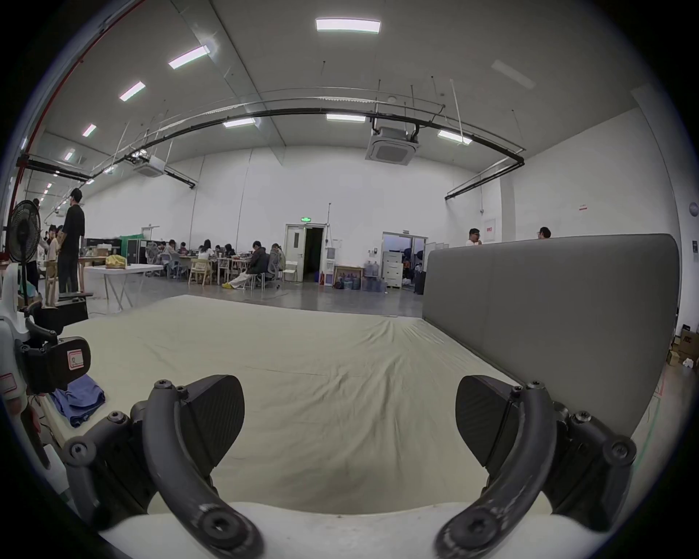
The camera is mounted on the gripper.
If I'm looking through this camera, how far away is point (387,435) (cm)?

37 cm, roughly.

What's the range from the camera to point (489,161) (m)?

The depth is 5.80 m.

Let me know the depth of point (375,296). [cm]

Close to 586 cm.

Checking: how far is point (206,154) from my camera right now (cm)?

Approximately 652 cm.

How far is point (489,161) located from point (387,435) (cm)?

I'd say 894 cm.

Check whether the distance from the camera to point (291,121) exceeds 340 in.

nope

